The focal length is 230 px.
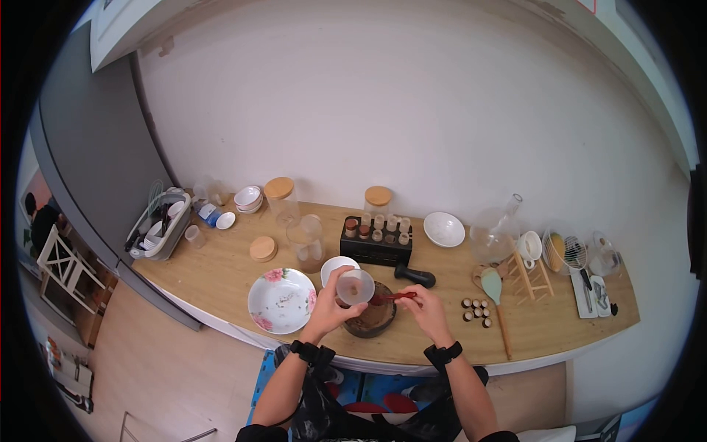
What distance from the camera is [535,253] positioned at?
2.069 ft

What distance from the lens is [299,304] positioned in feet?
1.953

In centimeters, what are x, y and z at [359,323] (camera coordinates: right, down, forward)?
(-0.5, 23.6, 49.5)

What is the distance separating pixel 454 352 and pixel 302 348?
27.5 cm

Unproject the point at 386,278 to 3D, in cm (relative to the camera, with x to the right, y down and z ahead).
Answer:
(7.4, 16.5, 65.5)

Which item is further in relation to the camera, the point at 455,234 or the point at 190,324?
the point at 190,324

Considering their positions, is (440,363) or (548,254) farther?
(548,254)

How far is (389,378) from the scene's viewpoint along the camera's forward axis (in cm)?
91.4

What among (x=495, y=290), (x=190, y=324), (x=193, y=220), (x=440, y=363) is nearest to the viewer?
(x=440, y=363)

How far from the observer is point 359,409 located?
1.620 feet

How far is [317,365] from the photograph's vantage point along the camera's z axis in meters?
0.379

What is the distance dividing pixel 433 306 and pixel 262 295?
1.534ft

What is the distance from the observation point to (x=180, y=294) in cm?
56.0

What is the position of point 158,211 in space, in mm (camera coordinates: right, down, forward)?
(-935, -49, 730)

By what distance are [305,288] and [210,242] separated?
45.7 centimetres

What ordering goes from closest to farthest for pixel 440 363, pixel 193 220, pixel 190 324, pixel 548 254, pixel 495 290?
1. pixel 440 363
2. pixel 495 290
3. pixel 548 254
4. pixel 193 220
5. pixel 190 324

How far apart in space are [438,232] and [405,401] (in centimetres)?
65.3

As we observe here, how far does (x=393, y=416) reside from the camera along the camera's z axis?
475 mm

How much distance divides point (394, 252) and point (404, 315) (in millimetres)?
185

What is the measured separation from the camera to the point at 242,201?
77.5 cm

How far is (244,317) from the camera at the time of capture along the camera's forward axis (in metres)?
0.537

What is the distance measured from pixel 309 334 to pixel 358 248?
1.067 feet

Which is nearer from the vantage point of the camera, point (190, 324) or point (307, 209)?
point (307, 209)
